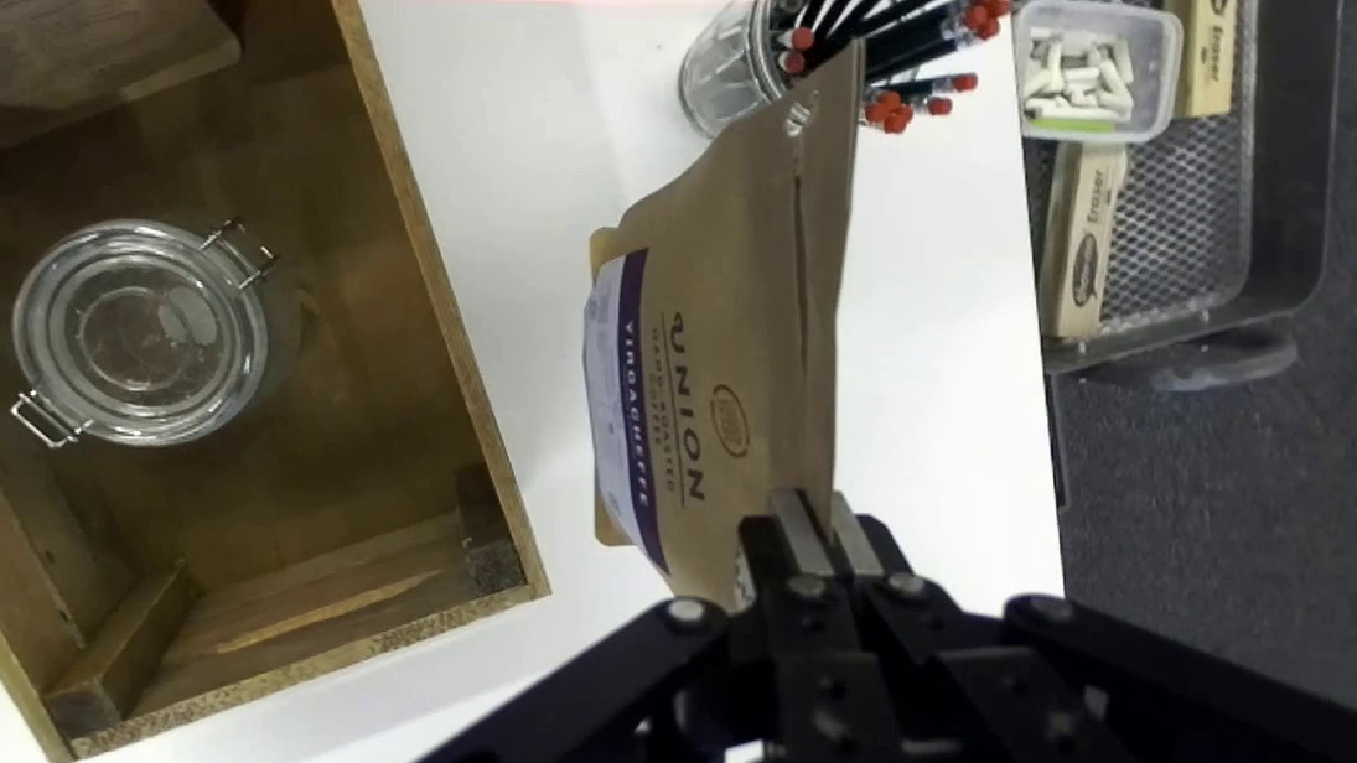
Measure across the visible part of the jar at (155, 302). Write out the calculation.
Actual size ≈ 9.4 cm
Endpoints: (155, 222), (155, 446)
Size in pixels = 446 − 222 = 224 px
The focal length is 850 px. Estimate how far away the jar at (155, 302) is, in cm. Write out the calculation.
Distance from the camera = focal length × actual size ÷ size in pixels = 850 × 9.4 ÷ 224 = 35.7 cm
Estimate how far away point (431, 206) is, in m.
0.471
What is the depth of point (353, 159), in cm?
45.2
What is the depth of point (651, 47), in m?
0.481
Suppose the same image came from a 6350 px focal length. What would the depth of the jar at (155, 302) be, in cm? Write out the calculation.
Distance from the camera = focal length × actual size ÷ size in pixels = 6350 × 9.4 ÷ 224 = 266.5 cm
